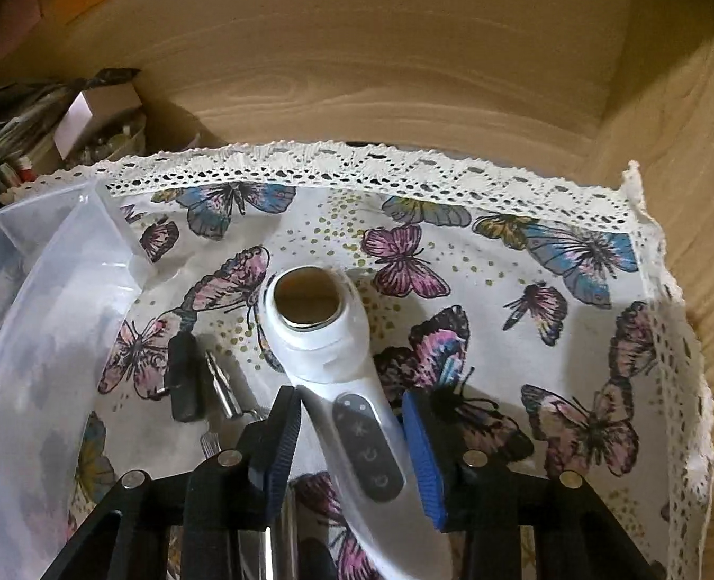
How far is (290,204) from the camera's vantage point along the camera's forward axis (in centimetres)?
20.4

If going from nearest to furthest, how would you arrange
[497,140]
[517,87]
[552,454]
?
1. [552,454]
2. [517,87]
3. [497,140]

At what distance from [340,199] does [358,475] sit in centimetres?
16.0

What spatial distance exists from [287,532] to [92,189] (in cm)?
17.4

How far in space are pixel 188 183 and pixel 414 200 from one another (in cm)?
16.4

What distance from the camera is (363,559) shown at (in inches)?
3.65

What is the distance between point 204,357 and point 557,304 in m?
0.186

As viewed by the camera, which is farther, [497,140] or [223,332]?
[497,140]

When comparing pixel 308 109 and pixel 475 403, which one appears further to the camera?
pixel 308 109

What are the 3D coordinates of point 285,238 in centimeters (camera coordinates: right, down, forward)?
(-4.2, -3.1, 18.8)

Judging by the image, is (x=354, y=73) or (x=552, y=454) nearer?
(x=552, y=454)

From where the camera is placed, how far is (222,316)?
0.518 ft

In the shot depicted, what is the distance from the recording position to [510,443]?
118 mm

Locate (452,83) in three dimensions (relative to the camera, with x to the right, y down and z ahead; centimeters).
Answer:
(7.6, -16.6, 21.7)

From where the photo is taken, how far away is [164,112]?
0.257 metres

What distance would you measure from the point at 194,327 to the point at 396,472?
0.120 m

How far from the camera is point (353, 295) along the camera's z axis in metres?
0.130

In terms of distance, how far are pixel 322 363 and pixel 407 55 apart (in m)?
0.234

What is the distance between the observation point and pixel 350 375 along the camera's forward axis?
11.8cm

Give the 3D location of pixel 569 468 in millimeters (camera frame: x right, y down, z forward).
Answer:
(97, 77, 108)

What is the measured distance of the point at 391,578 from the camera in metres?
0.079

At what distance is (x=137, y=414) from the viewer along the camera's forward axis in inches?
4.93

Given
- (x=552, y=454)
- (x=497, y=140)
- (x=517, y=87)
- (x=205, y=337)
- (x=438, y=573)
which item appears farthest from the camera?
(x=497, y=140)
